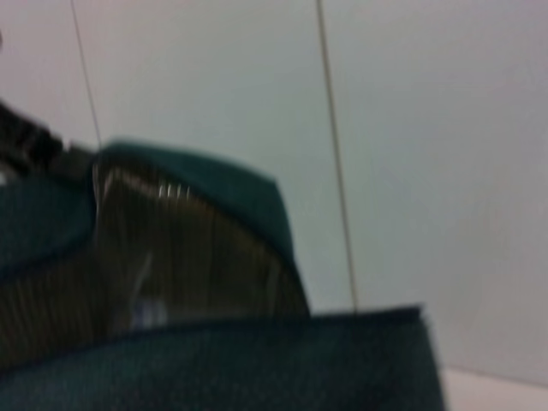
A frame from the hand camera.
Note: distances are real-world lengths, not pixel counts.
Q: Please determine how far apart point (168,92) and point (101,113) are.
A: 12.6 cm
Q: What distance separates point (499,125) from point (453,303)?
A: 13.5 cm
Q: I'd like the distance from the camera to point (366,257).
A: 42.6 cm
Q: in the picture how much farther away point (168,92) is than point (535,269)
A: 17.7 cm
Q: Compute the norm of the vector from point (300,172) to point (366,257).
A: 9.1 cm
